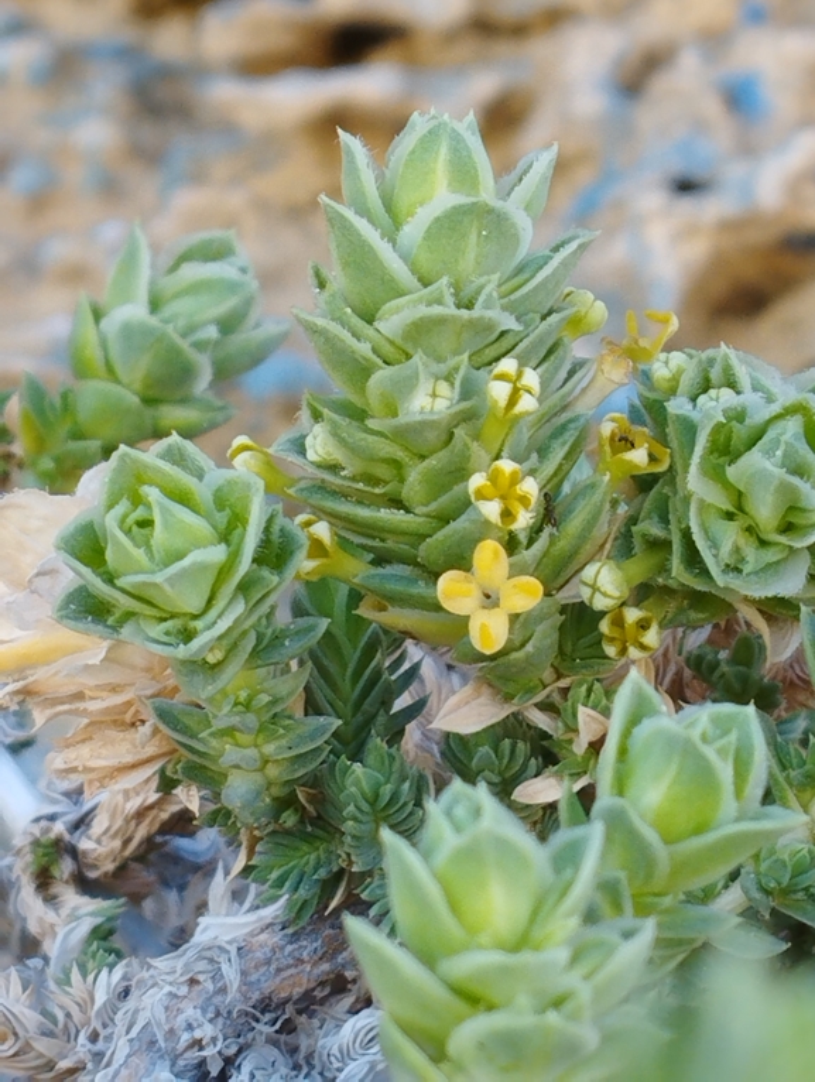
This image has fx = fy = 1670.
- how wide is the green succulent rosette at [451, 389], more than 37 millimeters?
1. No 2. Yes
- 1.
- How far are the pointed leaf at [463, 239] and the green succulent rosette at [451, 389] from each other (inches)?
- 0.3 inches
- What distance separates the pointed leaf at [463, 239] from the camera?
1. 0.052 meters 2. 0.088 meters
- 2.
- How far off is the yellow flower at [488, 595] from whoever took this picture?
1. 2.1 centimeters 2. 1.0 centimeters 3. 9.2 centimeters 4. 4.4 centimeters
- 3.
